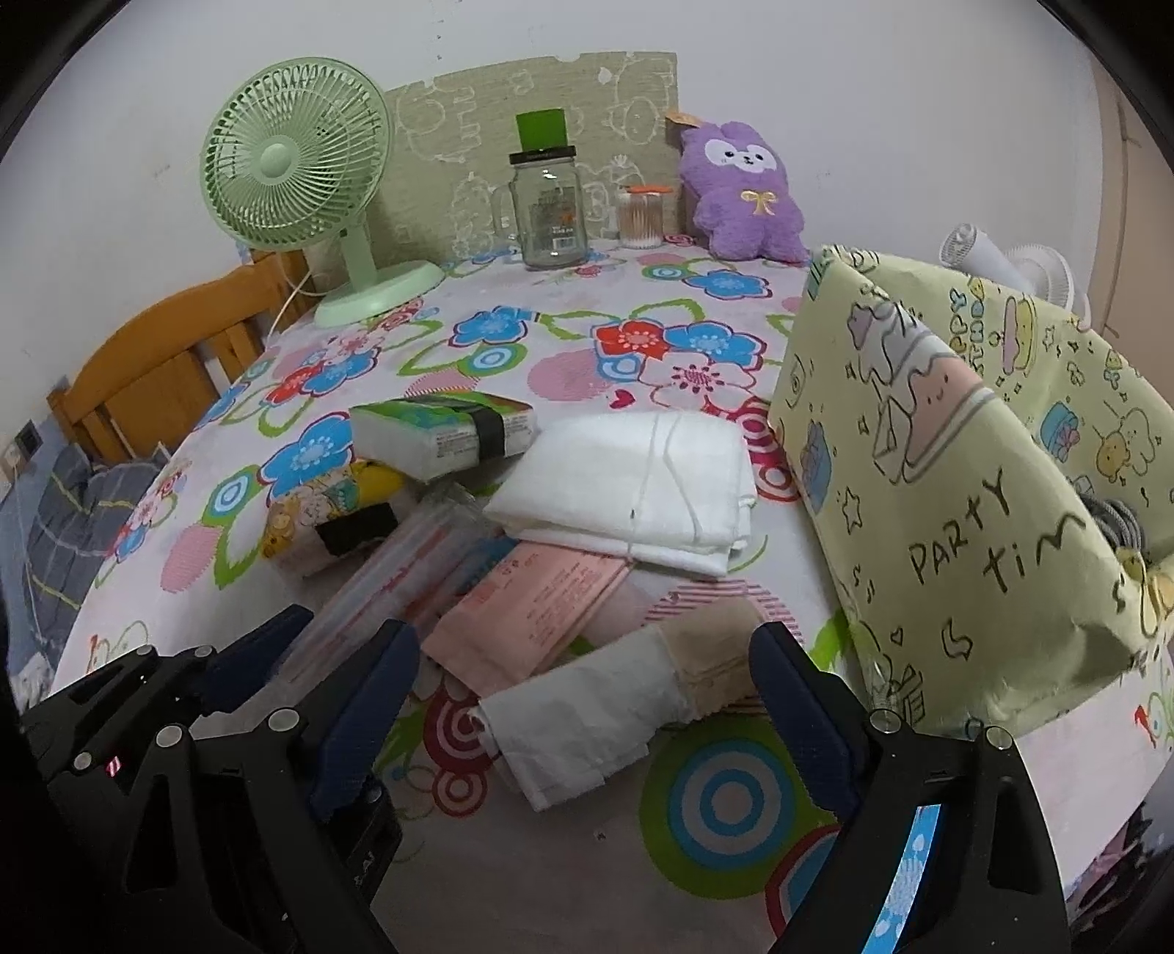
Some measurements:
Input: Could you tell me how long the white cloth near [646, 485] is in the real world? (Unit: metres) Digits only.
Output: 0.087
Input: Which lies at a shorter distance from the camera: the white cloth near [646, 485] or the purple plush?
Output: white cloth
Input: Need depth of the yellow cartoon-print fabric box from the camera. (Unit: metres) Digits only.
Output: 0.073
